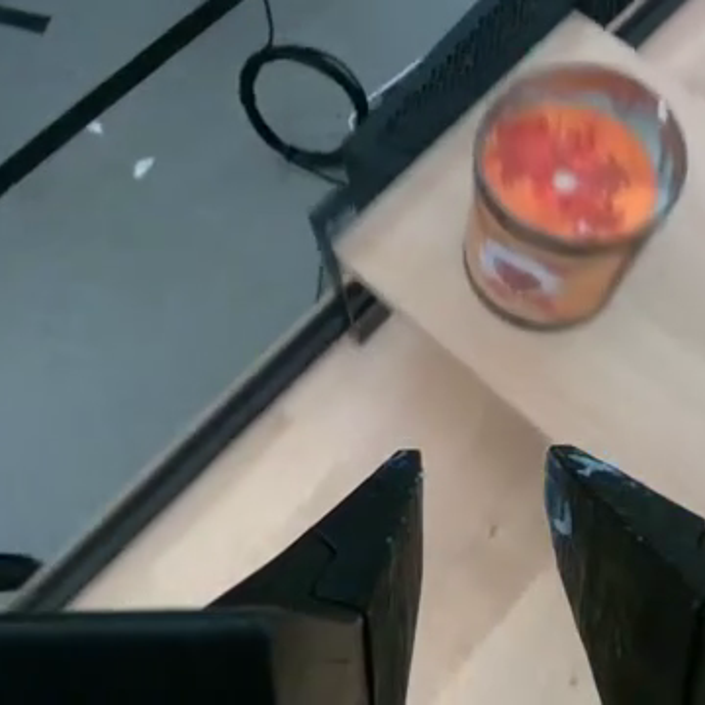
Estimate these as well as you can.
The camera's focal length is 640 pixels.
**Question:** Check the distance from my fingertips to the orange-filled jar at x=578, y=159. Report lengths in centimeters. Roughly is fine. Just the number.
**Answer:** 15

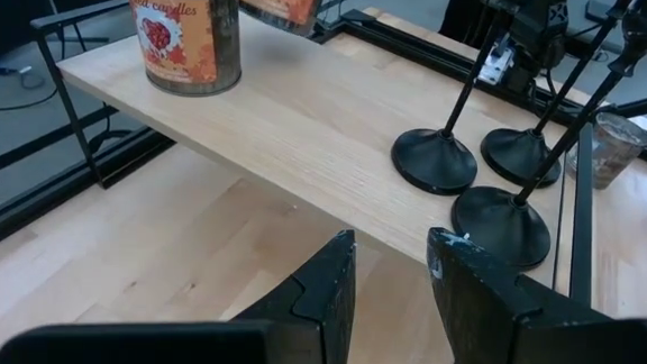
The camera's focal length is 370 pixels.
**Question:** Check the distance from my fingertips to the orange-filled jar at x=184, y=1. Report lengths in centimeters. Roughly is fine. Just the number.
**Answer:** 22

